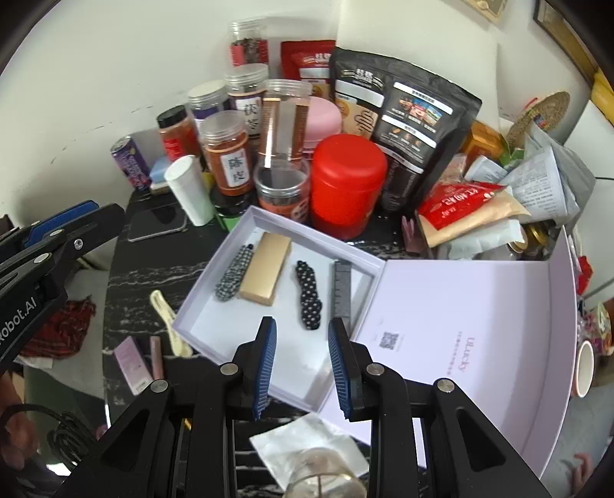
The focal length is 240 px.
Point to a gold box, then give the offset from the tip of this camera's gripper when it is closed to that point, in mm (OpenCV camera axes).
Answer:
(265, 274), offset (-52, -18, 193)

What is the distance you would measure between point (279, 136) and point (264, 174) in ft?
0.201

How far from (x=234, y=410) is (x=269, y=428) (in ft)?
0.908

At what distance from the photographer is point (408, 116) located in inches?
9.95

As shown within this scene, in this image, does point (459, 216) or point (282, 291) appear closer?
point (459, 216)

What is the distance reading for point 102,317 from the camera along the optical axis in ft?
1.926

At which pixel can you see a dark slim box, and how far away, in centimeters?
[342, 293], 33.0 centimeters

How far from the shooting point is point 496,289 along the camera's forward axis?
182 millimetres

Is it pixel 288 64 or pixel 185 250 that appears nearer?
pixel 288 64

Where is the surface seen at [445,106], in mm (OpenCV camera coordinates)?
(178, -193, 206)

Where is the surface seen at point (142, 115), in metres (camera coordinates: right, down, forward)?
(-0.315, -0.288, 0.318)

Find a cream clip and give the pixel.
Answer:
[169, 322]

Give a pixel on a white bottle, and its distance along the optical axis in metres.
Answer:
[190, 190], 0.329 metres

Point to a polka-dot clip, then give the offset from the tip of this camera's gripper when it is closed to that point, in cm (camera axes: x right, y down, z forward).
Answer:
(309, 293), offset (0.9, 0.8, 19.5)

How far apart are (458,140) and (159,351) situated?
0.521 metres

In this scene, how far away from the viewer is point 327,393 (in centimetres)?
24.2

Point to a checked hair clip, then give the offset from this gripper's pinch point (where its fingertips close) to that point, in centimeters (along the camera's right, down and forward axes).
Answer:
[232,274], offset (-10.4, -1.7, 21.0)

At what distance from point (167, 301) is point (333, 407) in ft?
0.989

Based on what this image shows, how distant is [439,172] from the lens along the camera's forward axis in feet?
0.904

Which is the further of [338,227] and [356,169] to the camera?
[338,227]

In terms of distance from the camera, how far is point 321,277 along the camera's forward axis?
14.26 inches

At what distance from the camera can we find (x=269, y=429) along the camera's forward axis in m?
0.267

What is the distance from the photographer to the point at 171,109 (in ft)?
1.054
